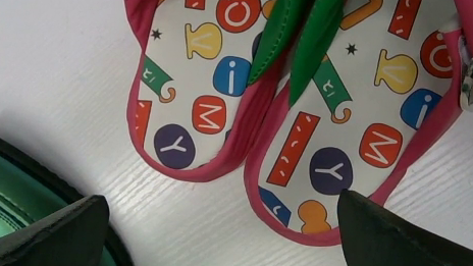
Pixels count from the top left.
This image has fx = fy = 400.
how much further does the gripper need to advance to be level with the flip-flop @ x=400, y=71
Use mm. About 87 mm
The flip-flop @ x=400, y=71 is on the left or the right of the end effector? Right
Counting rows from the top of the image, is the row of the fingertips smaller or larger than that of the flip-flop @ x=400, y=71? Larger
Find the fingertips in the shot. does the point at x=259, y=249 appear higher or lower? Lower
